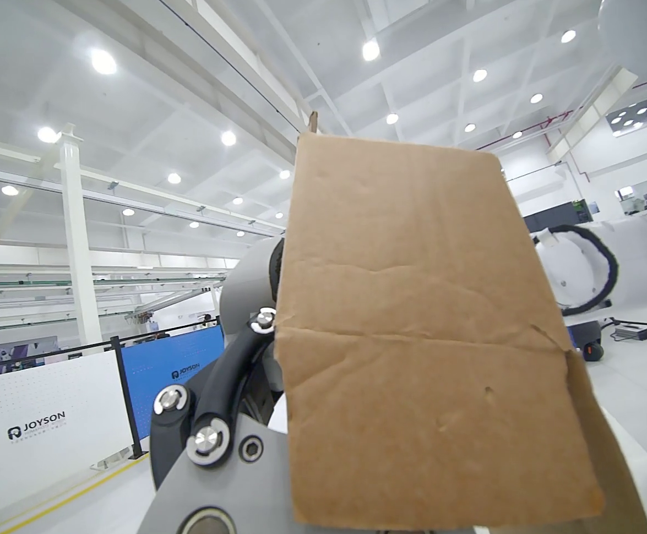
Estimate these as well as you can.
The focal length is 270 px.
1. If you measured straight from point (x=545, y=27) to point (x=31, y=429) with a ruler, what would you get? (Unit: m)
14.01
2. From the camera, how far is point (x=470, y=56)? (Unit: m)
8.32
3. What depth would a depth sensor at the camera report for point (x=31, y=429)? (Unit: m)
1.67
4. Find the distance between point (x=126, y=470) and the camera. (Unit: m)
2.01
5. From the camera, how far is point (x=112, y=515)? (Unit: m)
1.42
6. Work out how far point (x=545, y=27) is from the camera's viewpoint. (Unit: m)
7.67
